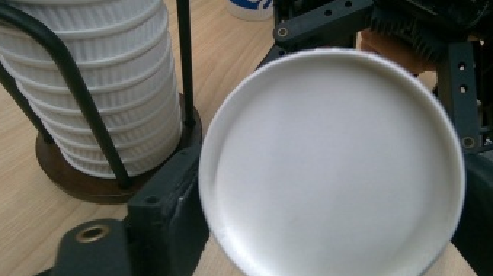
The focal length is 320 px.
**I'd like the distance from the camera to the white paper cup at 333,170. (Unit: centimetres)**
7.2 centimetres.

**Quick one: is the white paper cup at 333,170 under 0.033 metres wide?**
no

